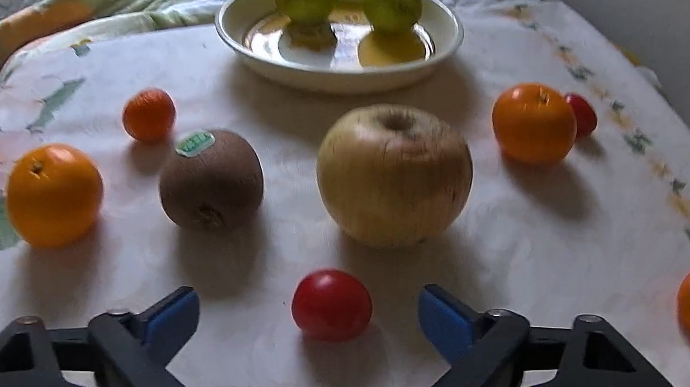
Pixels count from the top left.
(1) If the small red tomato at [332, 305] tows the kiwi behind it, which way is the pair heading in the image, right or left? Return JSON.
Solution: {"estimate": "right"}
(2) Would pulling the small red tomato at [332, 305] toward the kiwi mean dragging it to the left in the image? Return JSON.
Solution: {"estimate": "yes"}
